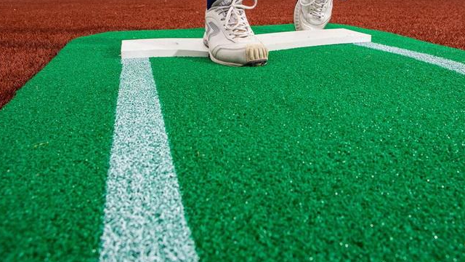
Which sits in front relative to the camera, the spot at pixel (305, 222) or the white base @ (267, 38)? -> The closer one is the spot at pixel (305, 222).
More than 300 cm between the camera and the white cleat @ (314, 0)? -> No.
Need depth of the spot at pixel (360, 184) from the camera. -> The camera is 55.3 cm from the spot at pixel (360, 184).
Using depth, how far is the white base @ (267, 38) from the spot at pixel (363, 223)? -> I'd say 70.0 cm.
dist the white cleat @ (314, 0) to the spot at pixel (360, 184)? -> 79.0 cm
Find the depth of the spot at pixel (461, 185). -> 55.3 cm.
